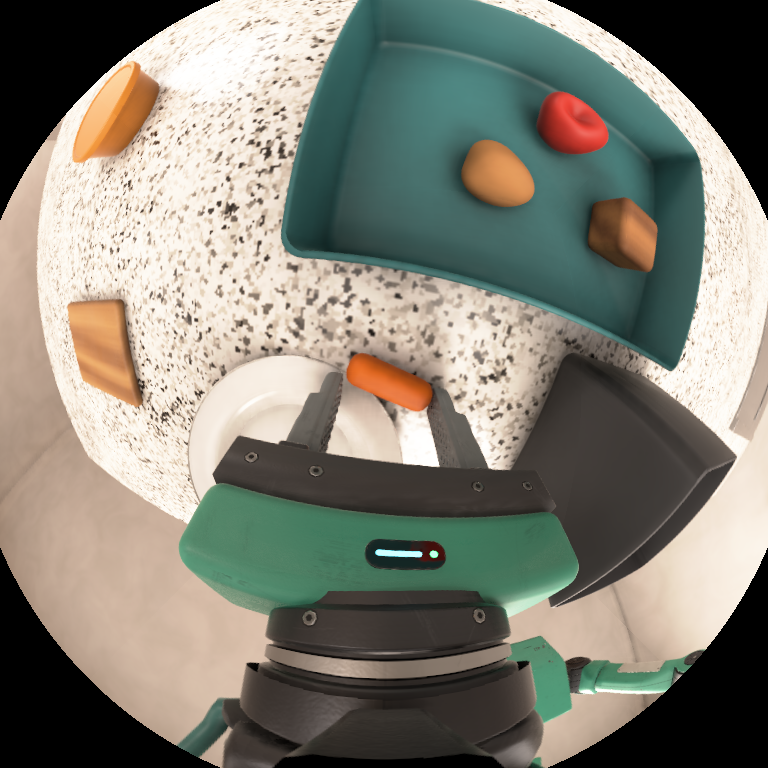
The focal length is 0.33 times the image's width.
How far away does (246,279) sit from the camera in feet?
0.453

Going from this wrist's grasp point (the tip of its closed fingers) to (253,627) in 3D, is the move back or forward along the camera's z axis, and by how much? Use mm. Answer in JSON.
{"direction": "forward", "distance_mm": 630}

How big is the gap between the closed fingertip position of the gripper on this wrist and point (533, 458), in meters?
0.125

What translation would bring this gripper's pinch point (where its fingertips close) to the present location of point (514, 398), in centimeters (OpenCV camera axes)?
(9.4, 0.5, 0.3)

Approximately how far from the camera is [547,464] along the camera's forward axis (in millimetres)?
146

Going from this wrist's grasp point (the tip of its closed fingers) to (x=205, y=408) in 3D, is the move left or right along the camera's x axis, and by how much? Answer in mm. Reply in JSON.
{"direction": "left", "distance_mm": 126}

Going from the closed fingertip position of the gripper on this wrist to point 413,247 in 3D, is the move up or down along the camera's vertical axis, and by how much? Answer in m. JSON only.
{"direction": "up", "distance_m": 0.082}

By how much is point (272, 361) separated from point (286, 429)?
5.1cm

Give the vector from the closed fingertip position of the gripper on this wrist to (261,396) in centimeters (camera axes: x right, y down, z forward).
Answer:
(-8.6, 0.2, -0.6)

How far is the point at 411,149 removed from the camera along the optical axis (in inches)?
3.83

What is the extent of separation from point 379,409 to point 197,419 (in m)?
0.131

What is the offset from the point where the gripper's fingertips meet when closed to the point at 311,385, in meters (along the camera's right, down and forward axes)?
(-0.050, -0.005, -0.001)

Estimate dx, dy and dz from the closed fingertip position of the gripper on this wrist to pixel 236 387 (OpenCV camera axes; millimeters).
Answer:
(-102, -4, -14)

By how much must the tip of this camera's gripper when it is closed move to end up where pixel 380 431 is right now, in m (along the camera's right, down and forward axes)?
(-0.004, 0.026, 0.006)

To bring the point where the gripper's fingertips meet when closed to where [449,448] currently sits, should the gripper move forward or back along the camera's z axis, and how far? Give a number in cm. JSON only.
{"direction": "back", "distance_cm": 5.1}

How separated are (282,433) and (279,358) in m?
0.055

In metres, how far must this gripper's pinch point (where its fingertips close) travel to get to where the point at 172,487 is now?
0.371

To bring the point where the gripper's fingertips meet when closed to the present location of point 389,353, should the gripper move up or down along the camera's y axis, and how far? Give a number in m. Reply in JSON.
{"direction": "up", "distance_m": 0.025}

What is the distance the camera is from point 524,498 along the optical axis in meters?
0.068

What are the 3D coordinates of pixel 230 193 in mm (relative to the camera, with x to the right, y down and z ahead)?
(-101, -126, 110)
